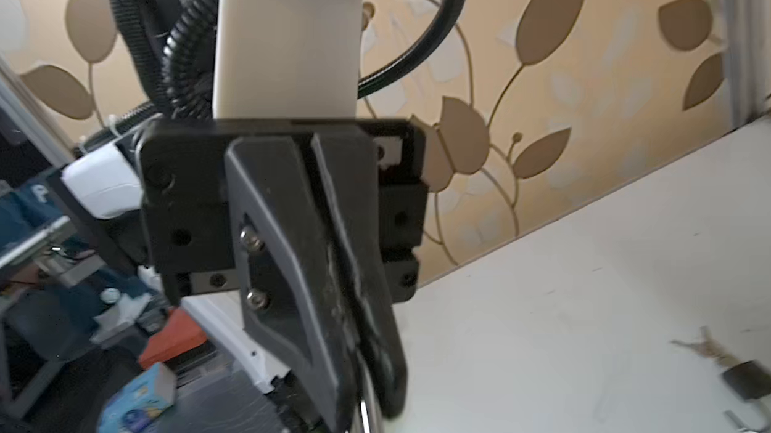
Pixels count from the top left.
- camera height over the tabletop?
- 17.0 inches.
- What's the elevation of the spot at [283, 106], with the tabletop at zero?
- 16.4 inches.
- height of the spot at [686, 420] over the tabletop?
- 0.0 inches.
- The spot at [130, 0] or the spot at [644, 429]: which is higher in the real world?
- The spot at [130, 0].
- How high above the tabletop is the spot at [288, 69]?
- 16.7 inches.
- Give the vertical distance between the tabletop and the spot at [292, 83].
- 16.6 inches.
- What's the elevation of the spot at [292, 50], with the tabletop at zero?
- 16.9 inches.
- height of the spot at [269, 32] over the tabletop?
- 17.1 inches.
